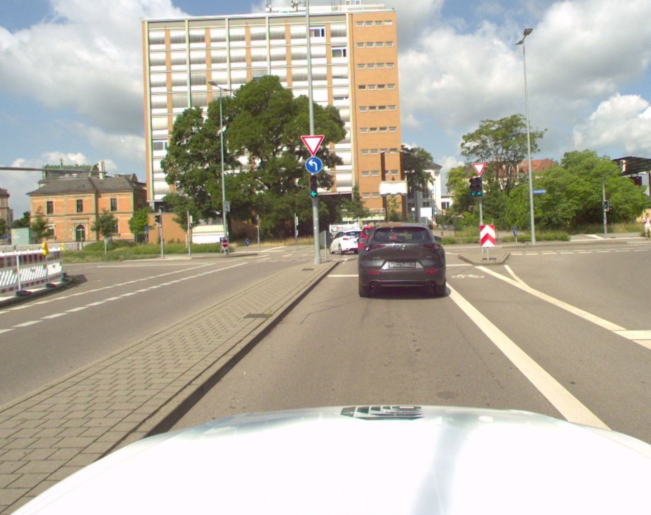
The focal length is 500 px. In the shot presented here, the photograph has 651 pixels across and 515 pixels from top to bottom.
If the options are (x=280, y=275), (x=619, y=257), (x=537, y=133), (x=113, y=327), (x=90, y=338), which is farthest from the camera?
(x=537, y=133)

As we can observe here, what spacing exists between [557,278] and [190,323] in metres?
9.28

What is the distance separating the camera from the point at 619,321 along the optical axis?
7.02m

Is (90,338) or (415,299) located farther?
(415,299)

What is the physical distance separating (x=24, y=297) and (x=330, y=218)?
168 ft

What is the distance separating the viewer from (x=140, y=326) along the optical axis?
8283 millimetres

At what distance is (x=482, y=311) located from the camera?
27.0 feet

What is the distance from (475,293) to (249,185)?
155 feet

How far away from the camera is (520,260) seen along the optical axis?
58.0ft

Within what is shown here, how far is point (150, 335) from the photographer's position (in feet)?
22.4

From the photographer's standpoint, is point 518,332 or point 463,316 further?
point 463,316

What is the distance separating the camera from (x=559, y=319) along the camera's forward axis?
7326 mm

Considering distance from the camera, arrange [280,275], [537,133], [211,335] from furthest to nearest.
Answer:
[537,133], [280,275], [211,335]

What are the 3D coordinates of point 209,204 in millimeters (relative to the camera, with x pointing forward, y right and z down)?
(57269, -12806, -6055)

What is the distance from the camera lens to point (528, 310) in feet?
27.1

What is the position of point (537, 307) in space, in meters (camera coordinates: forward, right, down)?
(8.47, 3.74, 0.86)

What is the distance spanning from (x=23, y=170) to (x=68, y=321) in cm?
2168

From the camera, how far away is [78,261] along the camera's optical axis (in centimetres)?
3962

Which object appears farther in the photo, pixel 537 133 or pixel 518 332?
pixel 537 133

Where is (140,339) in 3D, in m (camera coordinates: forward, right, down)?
(6.59, -2.28, 0.99)

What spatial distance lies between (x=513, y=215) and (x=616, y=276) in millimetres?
53222

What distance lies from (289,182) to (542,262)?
1712 inches

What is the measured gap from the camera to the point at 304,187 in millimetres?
59014
